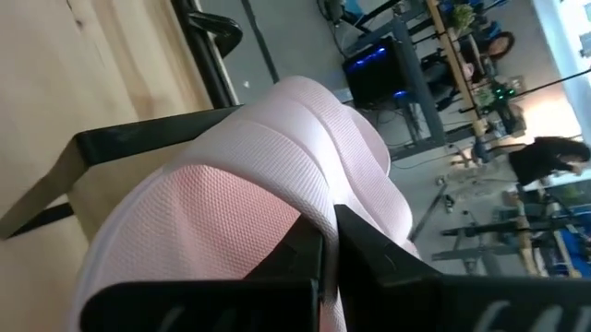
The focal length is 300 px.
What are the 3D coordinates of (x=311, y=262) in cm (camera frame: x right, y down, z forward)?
(0.2, 2.1, 6.5)

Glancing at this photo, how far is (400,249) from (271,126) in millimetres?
53

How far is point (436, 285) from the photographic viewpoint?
37mm

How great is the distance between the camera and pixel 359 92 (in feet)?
9.506

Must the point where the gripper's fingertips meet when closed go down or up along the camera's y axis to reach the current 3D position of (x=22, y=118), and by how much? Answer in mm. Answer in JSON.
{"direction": "up", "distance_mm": 55}

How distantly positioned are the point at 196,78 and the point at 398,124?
317.4cm

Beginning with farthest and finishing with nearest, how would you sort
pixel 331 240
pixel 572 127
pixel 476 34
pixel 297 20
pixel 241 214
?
pixel 572 127 → pixel 476 34 → pixel 297 20 → pixel 241 214 → pixel 331 240

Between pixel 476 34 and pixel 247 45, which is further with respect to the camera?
pixel 476 34

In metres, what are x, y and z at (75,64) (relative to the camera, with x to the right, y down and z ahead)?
(-0.199, -0.090, 0.261)

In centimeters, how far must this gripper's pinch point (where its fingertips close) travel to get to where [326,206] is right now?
2.3

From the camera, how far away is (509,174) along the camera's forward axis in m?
3.720

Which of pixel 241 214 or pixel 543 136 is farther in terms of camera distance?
pixel 543 136

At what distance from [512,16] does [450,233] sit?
9.351ft

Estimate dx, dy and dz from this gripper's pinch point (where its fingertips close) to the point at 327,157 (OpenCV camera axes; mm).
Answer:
(-1, -22, 2)

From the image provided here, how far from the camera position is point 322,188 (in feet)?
0.297

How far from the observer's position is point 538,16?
3630 mm

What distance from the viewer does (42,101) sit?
0.770 ft

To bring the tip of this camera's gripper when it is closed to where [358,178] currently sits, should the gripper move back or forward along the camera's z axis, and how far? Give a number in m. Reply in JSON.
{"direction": "forward", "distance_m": 0.022}

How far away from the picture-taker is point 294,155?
92mm

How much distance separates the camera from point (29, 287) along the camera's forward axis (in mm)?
200

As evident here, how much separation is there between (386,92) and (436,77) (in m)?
0.541

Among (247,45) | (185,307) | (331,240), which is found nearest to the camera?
(185,307)

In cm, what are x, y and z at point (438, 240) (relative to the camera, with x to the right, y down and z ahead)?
(156.3, 84.5, 341.2)

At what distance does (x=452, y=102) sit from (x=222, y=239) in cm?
315.6

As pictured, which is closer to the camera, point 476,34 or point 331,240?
point 331,240

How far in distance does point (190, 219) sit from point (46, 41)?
9.92 inches

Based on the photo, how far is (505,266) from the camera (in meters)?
3.175
